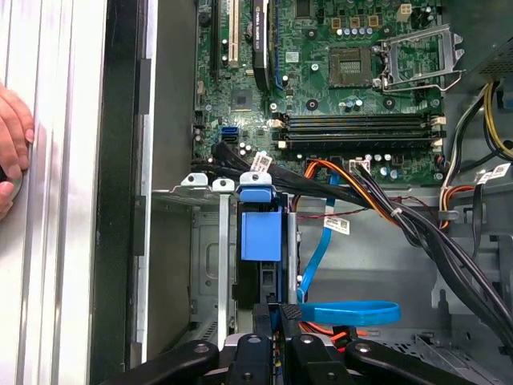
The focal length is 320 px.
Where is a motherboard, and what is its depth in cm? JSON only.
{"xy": [292, 88], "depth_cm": 32.6}
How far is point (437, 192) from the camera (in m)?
0.311
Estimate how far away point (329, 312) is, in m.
0.162
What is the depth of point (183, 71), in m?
0.294
